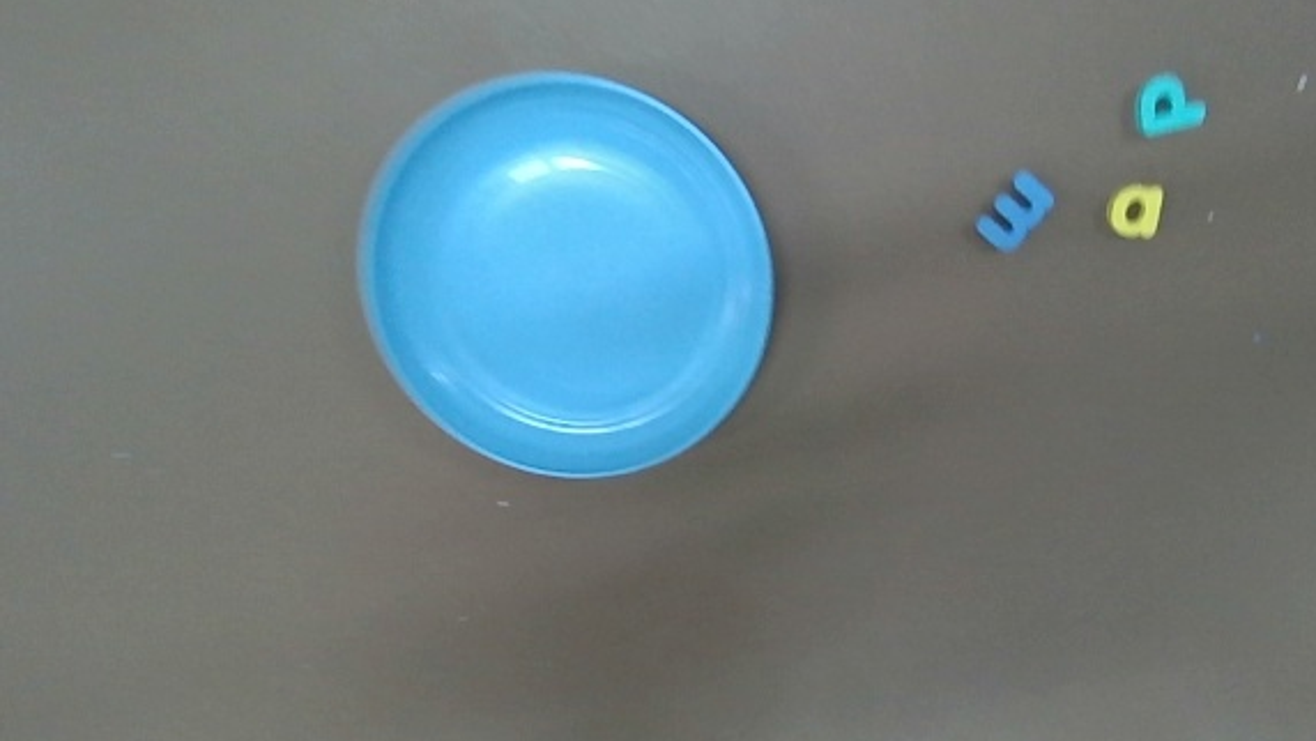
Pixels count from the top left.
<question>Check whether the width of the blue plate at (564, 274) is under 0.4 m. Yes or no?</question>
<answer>Yes.</answer>
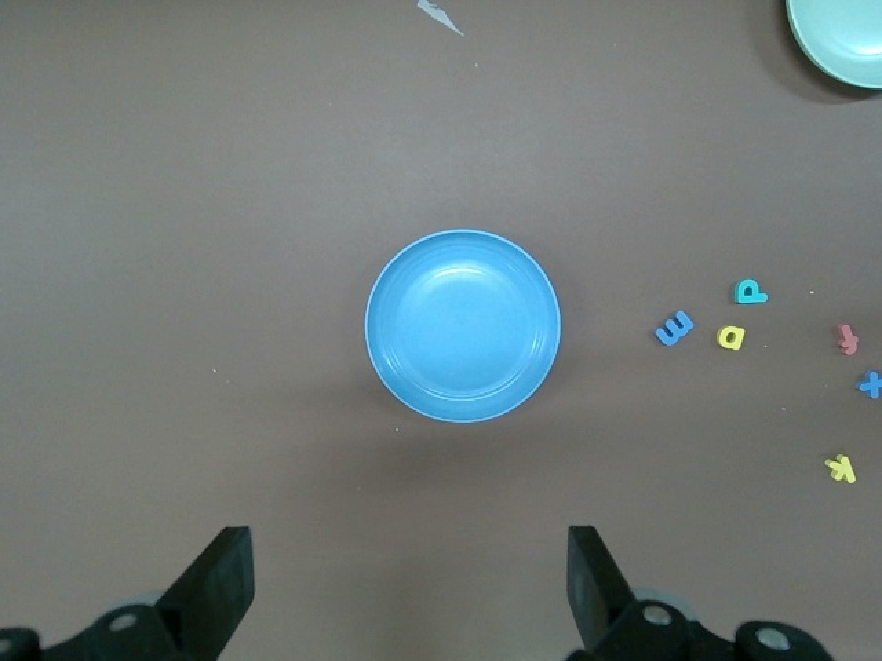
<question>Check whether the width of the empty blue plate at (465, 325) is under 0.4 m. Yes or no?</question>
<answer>Yes.</answer>
